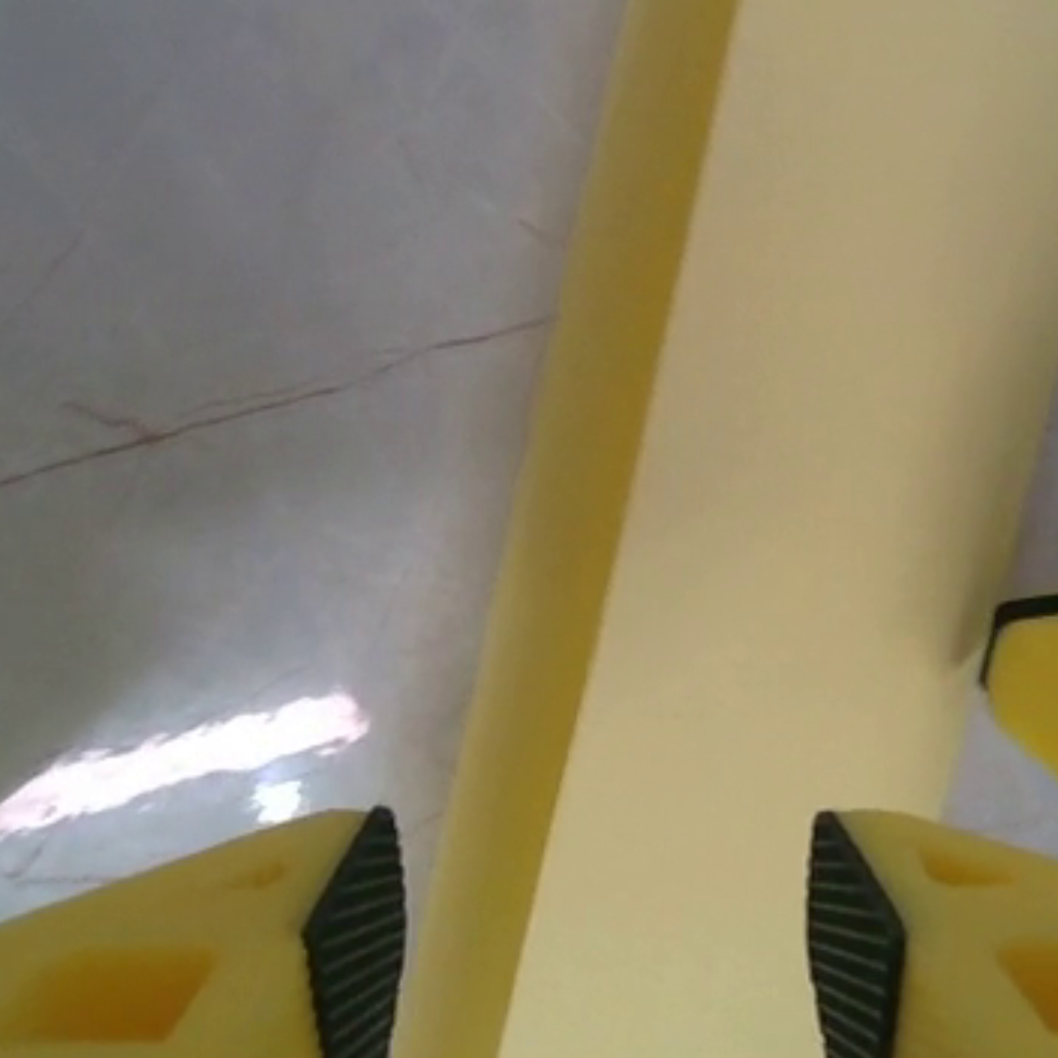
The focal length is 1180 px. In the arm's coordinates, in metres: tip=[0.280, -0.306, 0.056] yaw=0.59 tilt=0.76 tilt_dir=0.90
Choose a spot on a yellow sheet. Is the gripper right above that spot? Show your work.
Yellow sheet: pixel (767, 554)
Spot straight below the gripper: (351, 708)
Error right in the picture ≈ 0.058 m
Error up in the picture ≈ 0.004 m
Picture right, in the arm's axes = (cos(yaw), sin(yaw)) = (cos(0.59), sin(0.59)) = (0.831, 0.556)
Picture up, in the arm's axes = (-sin(yaw), cos(yaw)) = (-0.556, 0.831)
Move = error right * picture right + error up * picture up = 0.058 * (0.831, 0.556) + 0.004 * (-0.556, 0.831) = (0.046, 0.036) m
New position = tip + move = (0.280, -0.306) + (0.046, 0.036) = (0.326, -0.270) m
Length of the move = sqrt(0.046^2 + 0.036^2) = 0.058 m
Lined up (within 0.02 m)? 0.058 >= 0.02, so no
